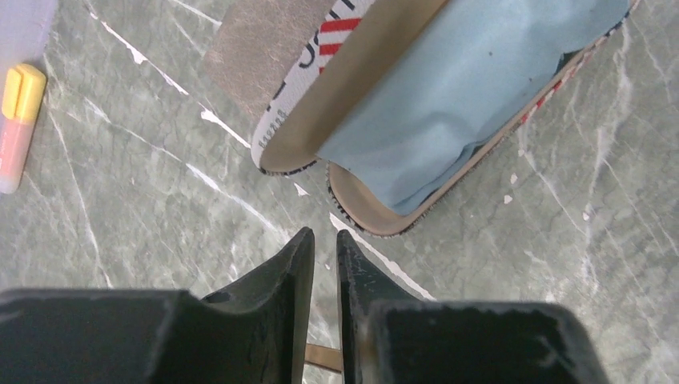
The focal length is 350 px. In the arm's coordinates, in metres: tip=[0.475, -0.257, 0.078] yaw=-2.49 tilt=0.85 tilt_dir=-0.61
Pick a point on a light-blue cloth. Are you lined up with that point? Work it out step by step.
Light-blue cloth: at (480, 63)
Where the gripper would land if lowered vertically: (351, 220)
Gap right in the picture ≈ 0.061 m
Gap up in the picture ≈ 0.078 m
Picture right, in the arm's axes = (cos(yaw), sin(yaw)) = (cos(-2.49), sin(-2.49)) = (-0.795, -0.606)
Picture up, in the arm's axes = (-sin(yaw), cos(yaw)) = (0.606, -0.795)
Move = gap right · picture right + gap up · picture up = 0.061 · (-0.795, -0.606) + 0.078 · (0.606, -0.795) = (-0.001, -0.099) m
New position = tip + move = (0.475, -0.257) + (-0.001, -0.099) = (0.474, -0.356) m
Length of the move = √((-0.001)² + (-0.099)²) = 0.099 m
Lined up (within 0.02 m)? 0.099 ≥ 0.02, so no
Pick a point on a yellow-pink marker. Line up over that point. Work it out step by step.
Yellow-pink marker: at (26, 80)
Where the gripper would land if lowered vertically: (351, 220)
Gap right in the picture ≈ -0.273 m
Gap up in the picture ≈ 0.095 m
Picture right, in the arm's axes = (cos(yaw), sin(yaw)) = (cos(-2.49), sin(-2.49)) = (-0.795, -0.606)
Picture up, in the arm's axes = (-sin(yaw), cos(yaw)) = (0.606, -0.795)
Move = gap right · picture right + gap up · picture up = -0.273 · (-0.795, -0.606) + 0.095 · (0.606, -0.795) = (0.275, 0.090) m
New position = tip + move = (0.475, -0.257) + (0.275, 0.090) = (0.750, -0.167) m
Length of the move = √(0.275² + 0.090²) = 0.289 m
Lined up already (within 0.02 m)? 0.289 ≥ 0.02, so no
